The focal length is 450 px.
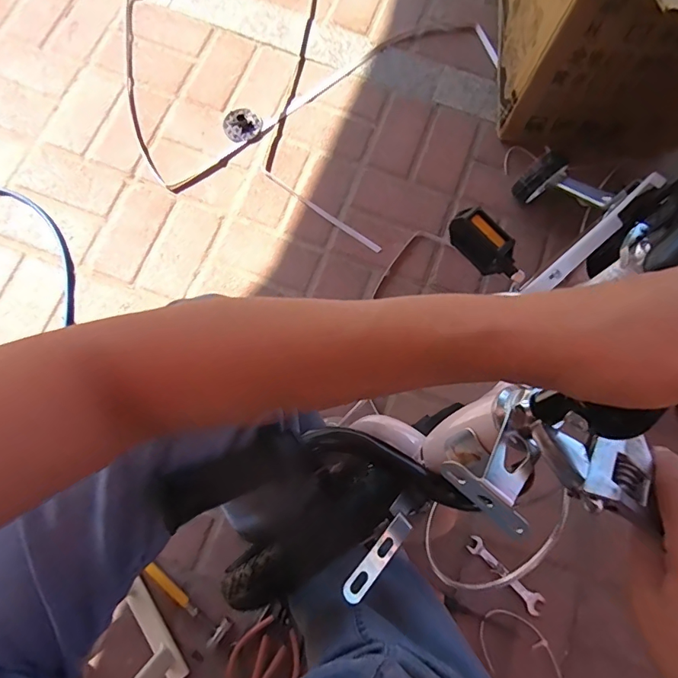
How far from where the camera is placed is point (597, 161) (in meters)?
0.887

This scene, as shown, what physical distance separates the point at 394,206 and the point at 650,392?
75.7cm

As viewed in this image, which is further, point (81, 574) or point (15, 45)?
point (15, 45)

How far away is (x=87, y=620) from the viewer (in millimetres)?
351

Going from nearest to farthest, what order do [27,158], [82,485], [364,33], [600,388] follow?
[600,388]
[82,485]
[27,158]
[364,33]

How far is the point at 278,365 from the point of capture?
0.772ft

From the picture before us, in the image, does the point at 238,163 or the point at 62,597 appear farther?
the point at 238,163

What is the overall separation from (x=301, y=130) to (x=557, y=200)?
20.47 inches

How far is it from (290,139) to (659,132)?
0.679 metres

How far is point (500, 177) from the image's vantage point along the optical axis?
89.7 cm

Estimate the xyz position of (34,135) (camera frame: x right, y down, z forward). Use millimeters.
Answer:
(-589, -393, 879)

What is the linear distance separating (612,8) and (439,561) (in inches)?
33.81

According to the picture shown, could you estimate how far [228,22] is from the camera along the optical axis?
36.91 inches

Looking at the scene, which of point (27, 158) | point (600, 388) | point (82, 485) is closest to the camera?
point (600, 388)

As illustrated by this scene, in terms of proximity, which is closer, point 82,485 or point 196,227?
point 82,485

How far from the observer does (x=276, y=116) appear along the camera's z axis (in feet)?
2.992

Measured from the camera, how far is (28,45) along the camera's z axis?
91.3 centimetres

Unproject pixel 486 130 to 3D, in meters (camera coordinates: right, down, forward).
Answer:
(0.300, -0.424, 0.925)

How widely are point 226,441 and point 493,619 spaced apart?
62.7cm

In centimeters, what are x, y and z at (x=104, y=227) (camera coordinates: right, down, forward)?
(-44.0, -21.0, 85.4)

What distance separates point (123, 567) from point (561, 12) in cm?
87.6

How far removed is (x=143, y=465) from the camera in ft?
1.055

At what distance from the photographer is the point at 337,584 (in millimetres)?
539
